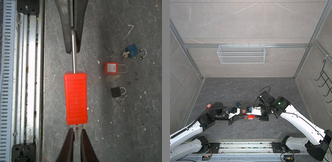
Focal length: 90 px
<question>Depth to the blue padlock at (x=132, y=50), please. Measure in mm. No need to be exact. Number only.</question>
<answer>338</answer>
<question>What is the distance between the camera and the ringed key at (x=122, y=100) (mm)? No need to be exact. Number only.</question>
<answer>338</answer>
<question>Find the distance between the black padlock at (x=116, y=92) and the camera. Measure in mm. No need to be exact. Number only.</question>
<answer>329</answer>
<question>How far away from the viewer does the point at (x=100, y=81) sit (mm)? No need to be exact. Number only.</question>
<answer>333</answer>
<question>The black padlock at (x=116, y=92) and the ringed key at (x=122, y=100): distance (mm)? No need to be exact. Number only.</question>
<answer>39</answer>
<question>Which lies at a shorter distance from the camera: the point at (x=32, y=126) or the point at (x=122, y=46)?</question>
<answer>point at (x=32, y=126)</answer>
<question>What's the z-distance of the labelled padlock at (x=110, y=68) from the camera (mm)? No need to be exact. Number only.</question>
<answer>318</answer>
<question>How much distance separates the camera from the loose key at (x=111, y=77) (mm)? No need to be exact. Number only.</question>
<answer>339</answer>
